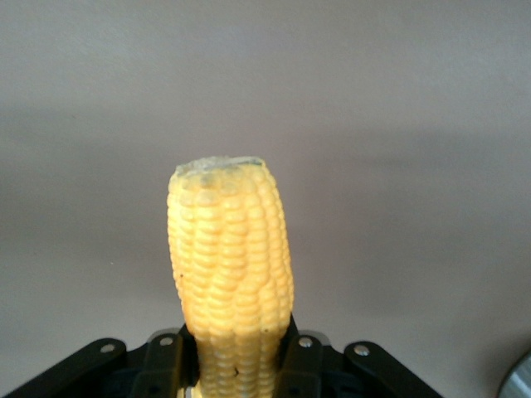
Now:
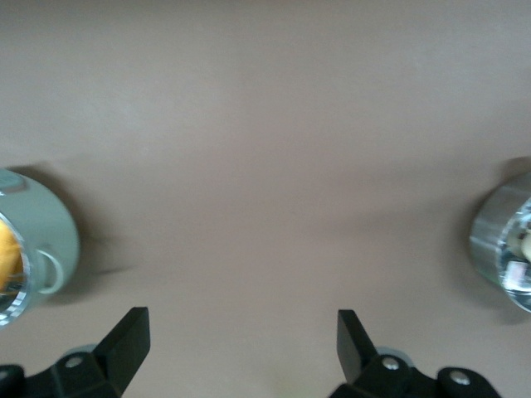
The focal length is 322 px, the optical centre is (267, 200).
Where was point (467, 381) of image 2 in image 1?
on the gripper
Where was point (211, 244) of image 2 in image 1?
[90, 305]
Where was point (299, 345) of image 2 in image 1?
out of view
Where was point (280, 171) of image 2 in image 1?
hidden
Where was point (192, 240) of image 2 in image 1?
[58, 294]
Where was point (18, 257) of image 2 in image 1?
out of view
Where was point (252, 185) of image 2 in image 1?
hidden
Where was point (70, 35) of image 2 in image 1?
out of view
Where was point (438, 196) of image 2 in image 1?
[479, 315]
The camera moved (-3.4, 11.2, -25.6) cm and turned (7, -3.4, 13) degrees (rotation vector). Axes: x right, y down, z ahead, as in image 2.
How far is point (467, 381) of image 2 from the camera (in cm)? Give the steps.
Same point in image 1: it moves with the camera, so can't triangulate
Depth by eye ≈ 9.3 cm
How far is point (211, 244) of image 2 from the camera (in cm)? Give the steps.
Same point in image 1: (90, 305)
Lens distortion: small
Without the rotation = (90, 305) rotated by (-7, 3.4, -13) degrees = (138, 383)
Parallax in y = 383 − 244 = 139 px
Pixels from centre = 383 − 200 = 183 px
Depth = (focal length × move down − pixels from centre × move ahead) ÷ parallax = (322 × 11.2 − 183 × (-25.6)) ÷ 139 = (3606.4 − (-4684.8)) ÷ 139 = 8291.2 ÷ 139 = 59.6 cm
